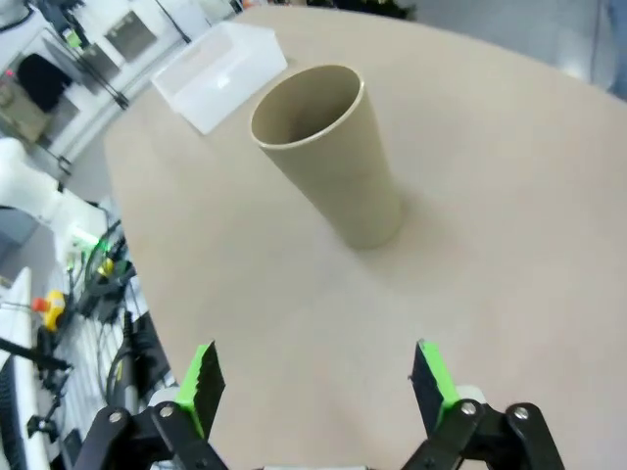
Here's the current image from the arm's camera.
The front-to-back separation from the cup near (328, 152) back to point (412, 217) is 4.7 in.
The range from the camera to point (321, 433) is 10.9 in.
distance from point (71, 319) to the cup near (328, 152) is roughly 34.0 in
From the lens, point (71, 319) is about 29.6 in away.
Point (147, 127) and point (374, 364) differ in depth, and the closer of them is point (374, 364).
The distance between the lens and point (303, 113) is 11.0 in.
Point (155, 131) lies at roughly 27.1 in from the camera.
